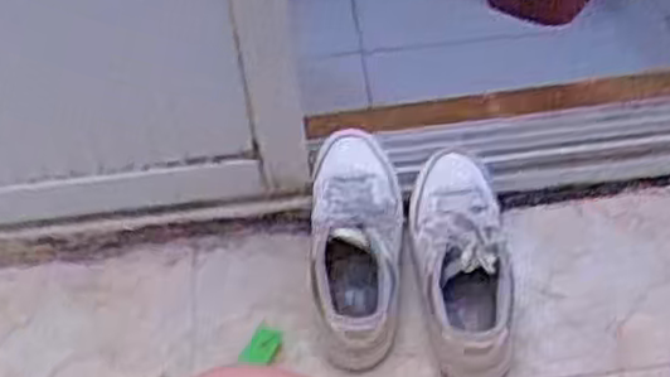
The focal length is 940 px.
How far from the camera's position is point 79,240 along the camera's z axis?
40.27 inches

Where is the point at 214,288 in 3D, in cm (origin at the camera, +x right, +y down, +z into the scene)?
(-12.9, 10.7, 100.6)

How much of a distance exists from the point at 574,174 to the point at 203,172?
0.409m

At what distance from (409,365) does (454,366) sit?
42 mm

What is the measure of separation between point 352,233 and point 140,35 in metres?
0.289

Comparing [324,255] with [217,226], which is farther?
[217,226]

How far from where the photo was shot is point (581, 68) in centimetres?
199.0

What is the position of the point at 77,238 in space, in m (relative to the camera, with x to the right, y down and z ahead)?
(-0.281, 0.055, 1.022)

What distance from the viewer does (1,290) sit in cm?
101.4

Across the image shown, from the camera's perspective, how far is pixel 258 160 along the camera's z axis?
1005 mm

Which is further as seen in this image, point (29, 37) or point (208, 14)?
point (208, 14)

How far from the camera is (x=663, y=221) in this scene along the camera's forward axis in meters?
0.999

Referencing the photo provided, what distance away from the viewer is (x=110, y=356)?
3.144 ft

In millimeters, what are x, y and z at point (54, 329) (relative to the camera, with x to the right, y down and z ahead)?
(-292, 147, 975)

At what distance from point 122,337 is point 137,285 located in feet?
0.197

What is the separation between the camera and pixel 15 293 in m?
1.007

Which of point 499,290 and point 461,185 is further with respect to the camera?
point 461,185

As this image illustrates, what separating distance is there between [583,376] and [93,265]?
0.526 m

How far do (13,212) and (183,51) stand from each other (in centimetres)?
25.2

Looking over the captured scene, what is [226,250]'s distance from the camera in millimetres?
1030

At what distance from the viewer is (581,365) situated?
89.9cm
